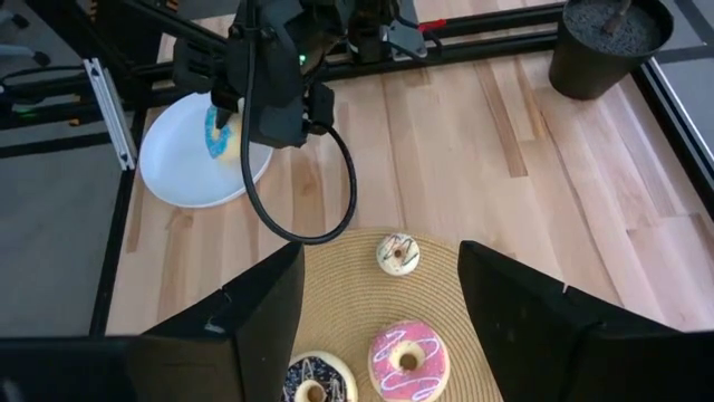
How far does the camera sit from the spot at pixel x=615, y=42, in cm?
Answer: around 43.1 cm
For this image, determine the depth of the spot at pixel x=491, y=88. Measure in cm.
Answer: around 52.1 cm
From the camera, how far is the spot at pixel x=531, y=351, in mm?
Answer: around 74 mm
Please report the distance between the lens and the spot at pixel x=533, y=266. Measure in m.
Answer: around 0.411 m
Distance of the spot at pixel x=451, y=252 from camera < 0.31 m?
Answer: no
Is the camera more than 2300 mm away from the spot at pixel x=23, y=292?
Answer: no
